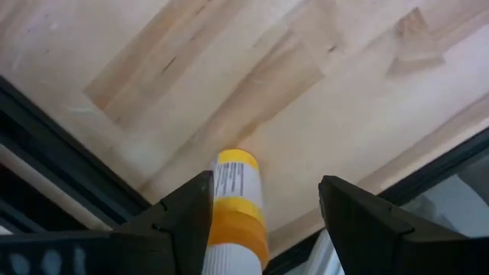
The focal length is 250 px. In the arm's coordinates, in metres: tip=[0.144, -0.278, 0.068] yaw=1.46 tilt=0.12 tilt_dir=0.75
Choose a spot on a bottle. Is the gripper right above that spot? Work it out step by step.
Bottle: pixel (234, 206)
Spot straight below the gripper: (253, 131)
Error right in the image ≈ -0.016 m
Error up in the image ≈ -0.013 m
Image right, in the arm's axes = (cos(yaw), sin(yaw)) = (cos(1.46), sin(1.46)) = (0.111, 0.994)
Image up, in the arm's axes = (-sin(yaw), cos(yaw)) = (-0.994, 0.111)
Move = error right × image right + error up × image up = -0.016 × (0.111, 0.994) + (-0.013) × (-0.994, 0.111) = (0.011, -0.017) m
Goal = tip + move = (0.144, -0.278) + (0.011, -0.017) = (0.155, -0.295) m
Length of the move = √(0.011² + (-0.017)²) = 0.02025 m
Lined up (within 0.02 m)? 0.02025 ≥ 0.02, so no
